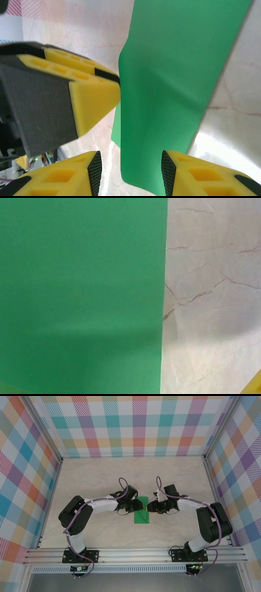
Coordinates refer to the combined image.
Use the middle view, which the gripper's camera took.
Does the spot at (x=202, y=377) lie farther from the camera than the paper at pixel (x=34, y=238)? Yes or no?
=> Yes
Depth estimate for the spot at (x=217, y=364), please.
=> About 19.0cm
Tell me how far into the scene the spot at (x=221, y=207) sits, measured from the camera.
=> About 16.2cm
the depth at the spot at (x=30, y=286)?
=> About 10.7cm
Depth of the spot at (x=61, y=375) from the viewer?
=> About 12.2cm
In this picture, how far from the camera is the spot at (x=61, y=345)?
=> About 11.9cm
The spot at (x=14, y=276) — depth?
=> About 10.2cm
